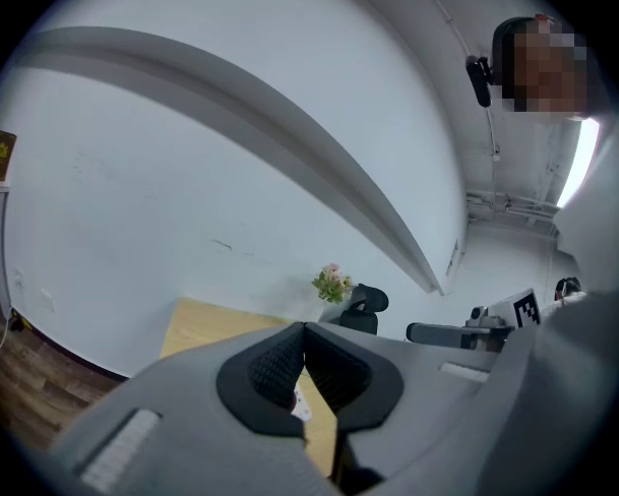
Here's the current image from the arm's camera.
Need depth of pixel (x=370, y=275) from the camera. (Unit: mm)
1035
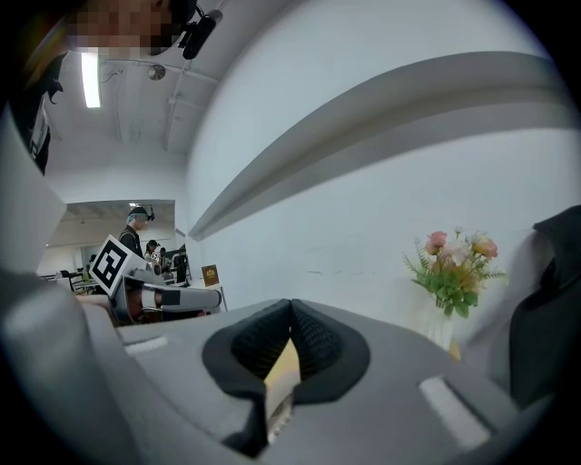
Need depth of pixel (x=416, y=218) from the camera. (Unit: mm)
311
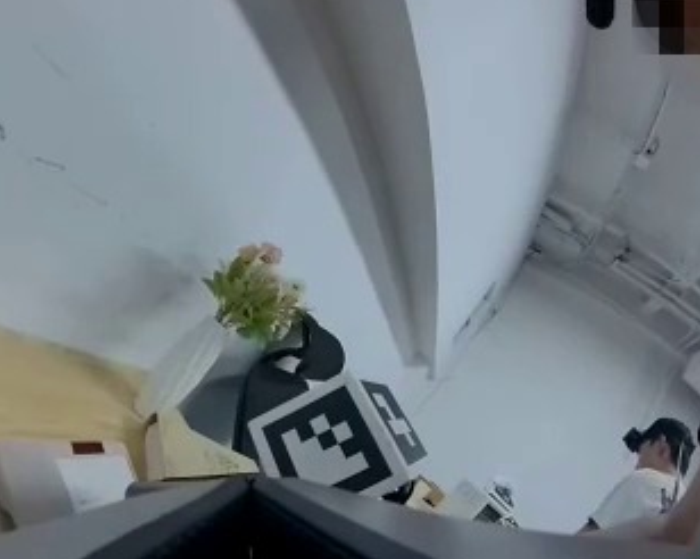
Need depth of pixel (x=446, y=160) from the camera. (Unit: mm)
841
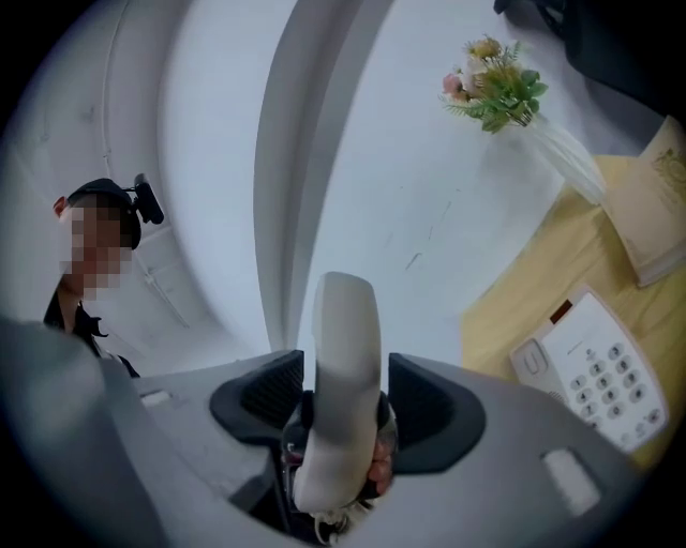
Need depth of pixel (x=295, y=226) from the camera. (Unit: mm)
643
